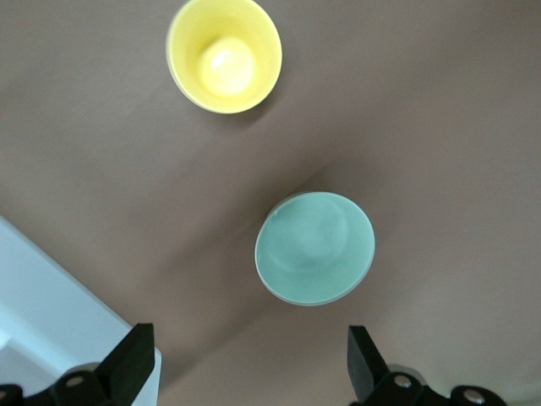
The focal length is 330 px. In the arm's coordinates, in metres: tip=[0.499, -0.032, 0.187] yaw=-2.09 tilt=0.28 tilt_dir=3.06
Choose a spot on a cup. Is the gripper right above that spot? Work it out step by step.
Cup: at (316, 240)
Where the gripper would land: (240, 206)
Gap right in the image ≈ 0.082 m
Gap up in the image ≈ -0.047 m
Image right, in the arm's axes = (cos(yaw), sin(yaw)) = (cos(-2.09), sin(-2.09)) = (-0.496, -0.868)
Image up, in the arm's axes = (-sin(yaw), cos(yaw)) = (0.868, -0.496)
Move = gap right × image right + gap up × image up = 0.082 × (-0.496, -0.868) + (-0.047) × (0.868, -0.496) = (-0.081, -0.048) m
New position = tip + move = (0.499, -0.032) + (-0.081, -0.048) = (0.418, -0.080) m
Length of the move = √((-0.081)² + (-0.048)²) = 0.094 m
Lined up (within 0.02 m)? 0.094 ≥ 0.02, so no
